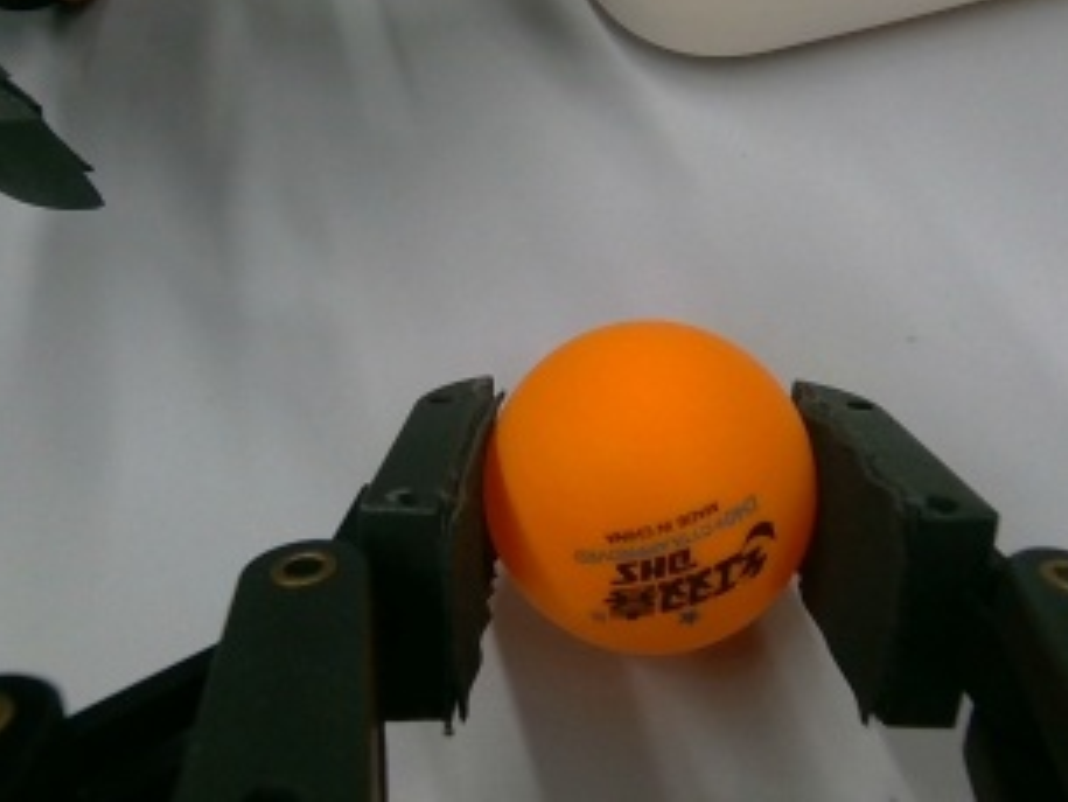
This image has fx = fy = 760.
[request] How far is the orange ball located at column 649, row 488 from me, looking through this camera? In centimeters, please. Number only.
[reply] 6.5
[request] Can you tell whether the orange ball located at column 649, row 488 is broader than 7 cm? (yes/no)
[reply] no
